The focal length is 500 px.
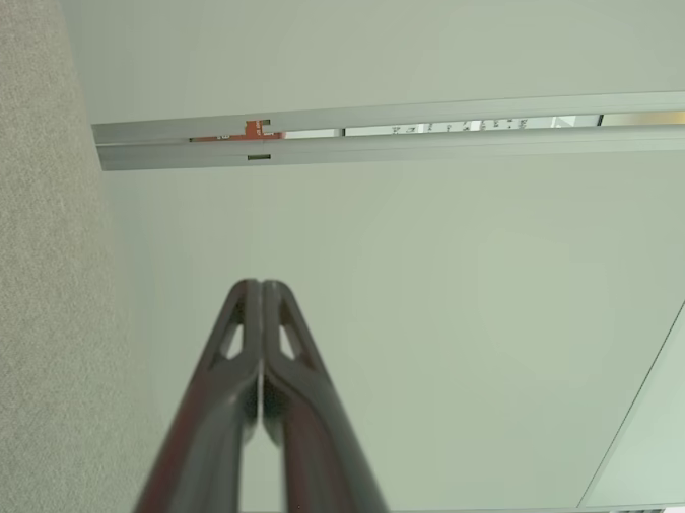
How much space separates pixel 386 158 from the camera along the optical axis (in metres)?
0.772

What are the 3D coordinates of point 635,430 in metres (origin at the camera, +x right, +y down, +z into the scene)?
(0.609, 0.366, 1.146)

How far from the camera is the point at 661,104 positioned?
0.766 meters

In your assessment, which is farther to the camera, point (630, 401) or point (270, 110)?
point (630, 401)

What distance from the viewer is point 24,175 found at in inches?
9.88

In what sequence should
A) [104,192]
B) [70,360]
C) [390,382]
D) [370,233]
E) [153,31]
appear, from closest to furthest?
[70,360] → [104,192] → [153,31] → [370,233] → [390,382]

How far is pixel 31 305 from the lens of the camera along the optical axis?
9.95 inches

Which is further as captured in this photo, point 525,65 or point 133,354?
point 525,65

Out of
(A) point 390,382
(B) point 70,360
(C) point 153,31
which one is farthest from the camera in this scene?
(A) point 390,382

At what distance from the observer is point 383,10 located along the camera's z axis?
66.3 centimetres

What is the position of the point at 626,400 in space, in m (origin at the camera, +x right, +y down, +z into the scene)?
(0.556, 0.287, 1.084)

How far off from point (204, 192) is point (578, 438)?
93.0 centimetres

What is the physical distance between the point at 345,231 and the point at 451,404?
1.562 ft

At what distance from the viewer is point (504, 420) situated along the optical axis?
3.659 ft

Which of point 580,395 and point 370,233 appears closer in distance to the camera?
point 370,233

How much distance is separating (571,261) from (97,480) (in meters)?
0.813

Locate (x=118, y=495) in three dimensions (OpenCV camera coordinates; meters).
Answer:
(-0.177, 0.193, 0.368)

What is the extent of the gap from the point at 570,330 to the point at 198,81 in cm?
78.7

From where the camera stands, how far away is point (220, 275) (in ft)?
2.787

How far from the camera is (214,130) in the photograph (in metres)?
0.718

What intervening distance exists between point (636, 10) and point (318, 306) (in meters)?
0.610

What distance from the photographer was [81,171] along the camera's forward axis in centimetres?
33.5

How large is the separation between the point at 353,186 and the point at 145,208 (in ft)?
1.099
